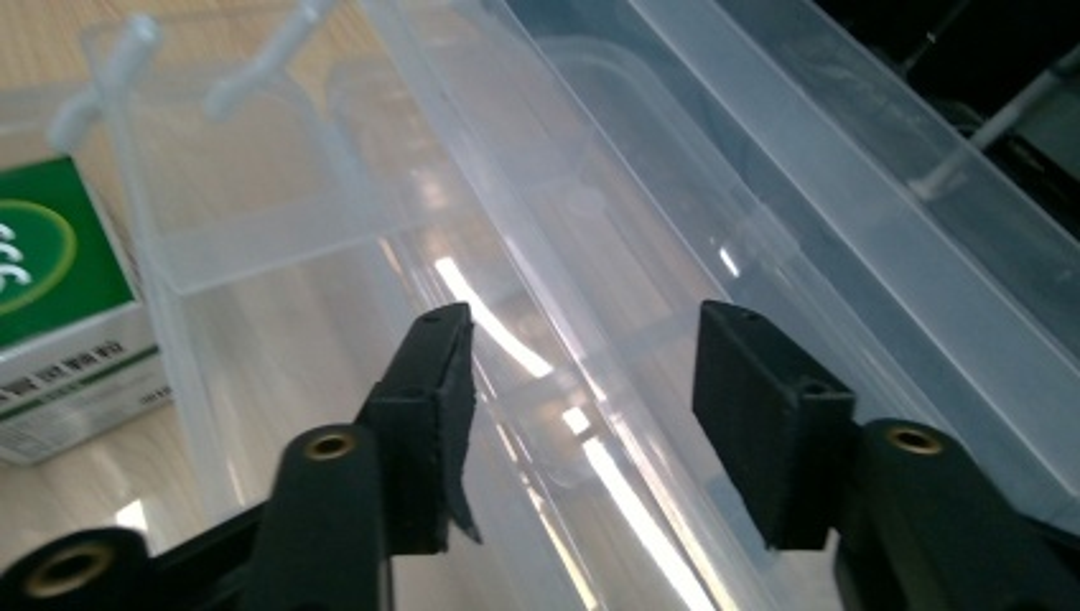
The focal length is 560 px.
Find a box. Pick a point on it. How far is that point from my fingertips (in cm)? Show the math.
Where the fingertips would meet: pixel (582, 337), depth ≈ 11.2 cm
Box: pixel (80, 362), depth ≈ 20.8 cm
Forward = object depth - fingertip depth = 20.8 - 11.2 = 9.6 cm
Right of the fingertips ≈ -18.3 cm
Down from the fingertips ≈ 1.5 cm
Total distance = √(forward² + right² + down²) = √(9.6² + (-18.3)² + 1.5²) = 20.7 cm
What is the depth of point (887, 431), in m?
0.07
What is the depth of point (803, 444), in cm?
6.9
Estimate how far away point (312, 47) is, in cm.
39.1
